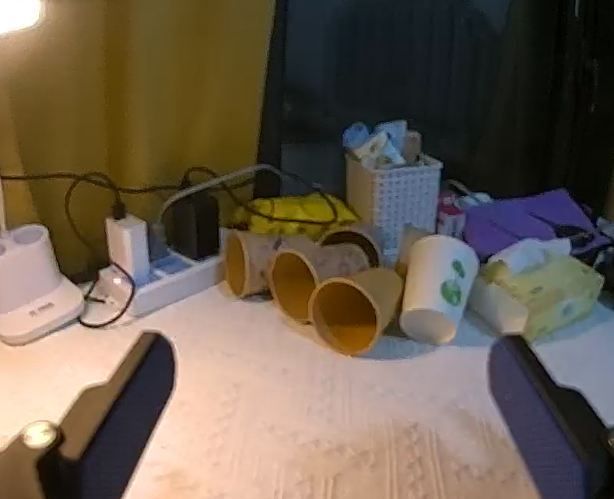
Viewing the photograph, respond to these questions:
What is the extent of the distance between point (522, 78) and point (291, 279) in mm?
920

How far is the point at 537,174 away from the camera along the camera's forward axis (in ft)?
3.622

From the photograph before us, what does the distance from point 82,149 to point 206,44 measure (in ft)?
0.558

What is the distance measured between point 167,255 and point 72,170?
0.469ft

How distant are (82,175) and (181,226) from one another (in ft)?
0.416

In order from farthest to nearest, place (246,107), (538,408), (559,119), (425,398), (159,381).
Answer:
(559,119) → (246,107) → (425,398) → (159,381) → (538,408)

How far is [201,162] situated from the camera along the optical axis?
52.2cm

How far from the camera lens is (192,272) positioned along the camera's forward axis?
0.500 m

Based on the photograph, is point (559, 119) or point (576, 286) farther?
point (559, 119)

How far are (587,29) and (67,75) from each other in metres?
1.081

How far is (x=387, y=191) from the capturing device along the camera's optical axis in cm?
56.6

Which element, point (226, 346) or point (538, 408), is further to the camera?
point (226, 346)

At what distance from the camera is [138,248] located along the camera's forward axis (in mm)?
464

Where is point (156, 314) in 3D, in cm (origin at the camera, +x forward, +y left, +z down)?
(46.5, 15.2, 6.7)

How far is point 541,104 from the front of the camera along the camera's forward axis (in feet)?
3.440

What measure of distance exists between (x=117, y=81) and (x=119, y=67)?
0.61 inches

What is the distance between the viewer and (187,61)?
45.5 cm

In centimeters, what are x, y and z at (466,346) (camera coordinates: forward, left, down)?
(43.2, -15.1, 9.4)

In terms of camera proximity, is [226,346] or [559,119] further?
[559,119]

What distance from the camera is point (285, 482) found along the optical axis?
0.290m

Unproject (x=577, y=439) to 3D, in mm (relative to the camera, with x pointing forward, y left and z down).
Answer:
(73, -49, 36)

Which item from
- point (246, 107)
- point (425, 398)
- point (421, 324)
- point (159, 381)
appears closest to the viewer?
point (159, 381)

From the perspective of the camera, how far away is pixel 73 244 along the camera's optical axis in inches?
18.71
